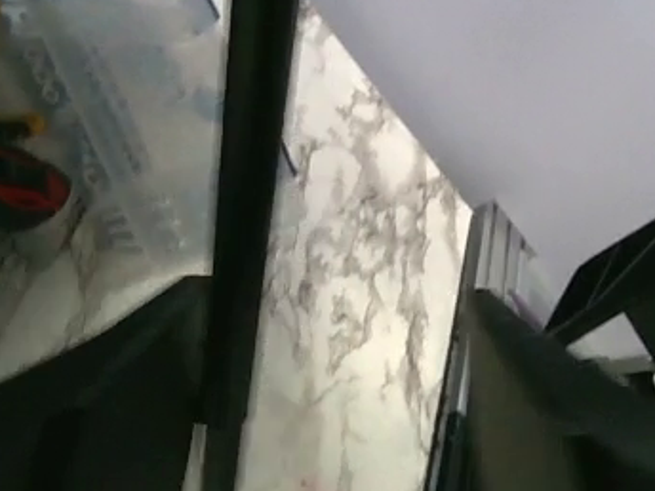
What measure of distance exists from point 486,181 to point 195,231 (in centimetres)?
45.0

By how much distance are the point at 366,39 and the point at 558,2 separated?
190mm

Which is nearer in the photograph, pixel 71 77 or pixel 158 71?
pixel 71 77

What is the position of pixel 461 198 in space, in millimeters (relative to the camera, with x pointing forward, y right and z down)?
(834, 152, -53)

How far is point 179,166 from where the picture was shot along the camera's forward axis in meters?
0.467

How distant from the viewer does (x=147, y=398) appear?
0.362ft

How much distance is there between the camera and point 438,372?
624 mm

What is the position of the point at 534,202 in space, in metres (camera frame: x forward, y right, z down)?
(0.820, 0.231, -0.048)

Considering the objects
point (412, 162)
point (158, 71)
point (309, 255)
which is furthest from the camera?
point (412, 162)

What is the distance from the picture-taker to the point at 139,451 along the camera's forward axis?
0.108 m

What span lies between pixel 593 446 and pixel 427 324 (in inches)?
22.60

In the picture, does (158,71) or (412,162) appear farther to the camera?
(412,162)

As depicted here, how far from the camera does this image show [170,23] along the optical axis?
508mm

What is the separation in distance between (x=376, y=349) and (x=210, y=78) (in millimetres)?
232

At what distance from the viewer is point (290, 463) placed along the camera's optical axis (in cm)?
45.2

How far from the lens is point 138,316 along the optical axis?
121 mm

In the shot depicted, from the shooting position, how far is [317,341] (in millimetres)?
516
